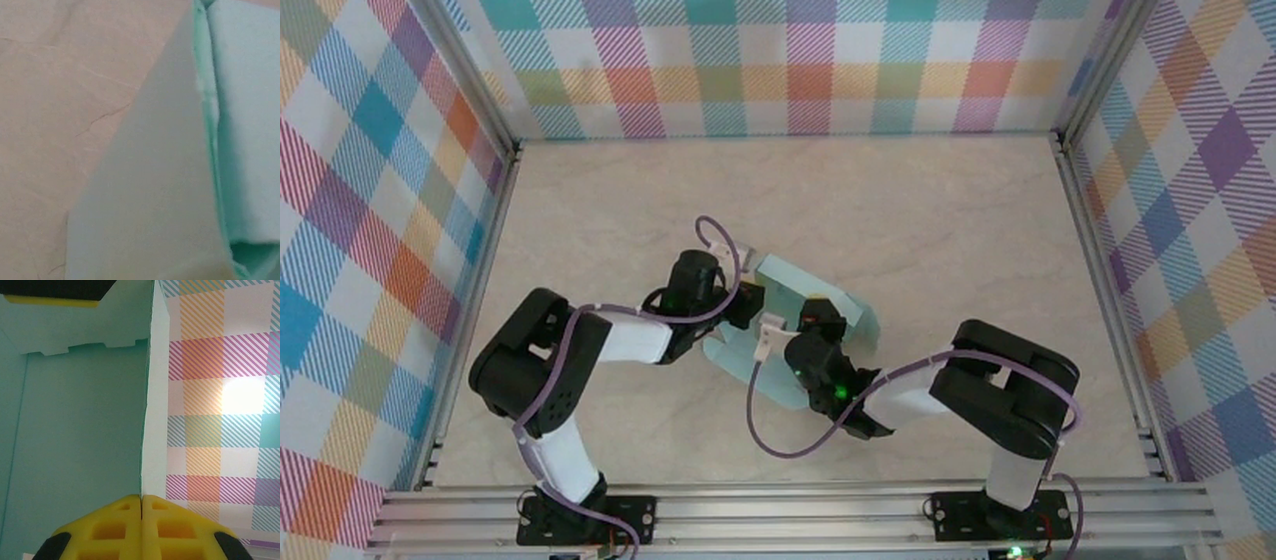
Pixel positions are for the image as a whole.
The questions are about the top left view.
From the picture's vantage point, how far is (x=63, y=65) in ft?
0.571

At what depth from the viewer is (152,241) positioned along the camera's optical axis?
0.064 meters

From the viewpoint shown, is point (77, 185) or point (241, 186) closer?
point (241, 186)

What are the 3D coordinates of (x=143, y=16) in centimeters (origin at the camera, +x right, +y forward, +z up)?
(0.2, 20.9, 6.6)

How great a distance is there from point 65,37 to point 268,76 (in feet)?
0.455

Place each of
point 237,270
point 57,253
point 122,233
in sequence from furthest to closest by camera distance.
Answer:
point 57,253
point 122,233
point 237,270

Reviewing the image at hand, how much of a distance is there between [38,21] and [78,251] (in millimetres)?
117

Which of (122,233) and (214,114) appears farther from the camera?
(122,233)

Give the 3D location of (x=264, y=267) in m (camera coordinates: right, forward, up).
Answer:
(0.015, 0.048, -0.016)

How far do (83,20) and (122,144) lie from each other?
4.85 inches

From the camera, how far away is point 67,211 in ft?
0.459

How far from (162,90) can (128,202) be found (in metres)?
0.024

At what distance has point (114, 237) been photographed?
0.083m

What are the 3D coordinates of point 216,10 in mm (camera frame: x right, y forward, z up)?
(12, 65, 21)

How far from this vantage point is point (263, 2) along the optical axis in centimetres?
25.5

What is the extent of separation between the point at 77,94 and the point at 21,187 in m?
0.051

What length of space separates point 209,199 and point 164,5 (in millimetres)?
189

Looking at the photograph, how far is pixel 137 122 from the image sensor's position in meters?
0.080

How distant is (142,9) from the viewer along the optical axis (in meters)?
0.212

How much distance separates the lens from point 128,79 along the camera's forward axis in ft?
0.600

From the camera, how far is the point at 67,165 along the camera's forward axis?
149mm

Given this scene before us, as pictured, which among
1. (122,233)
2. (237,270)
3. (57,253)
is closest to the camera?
(237,270)
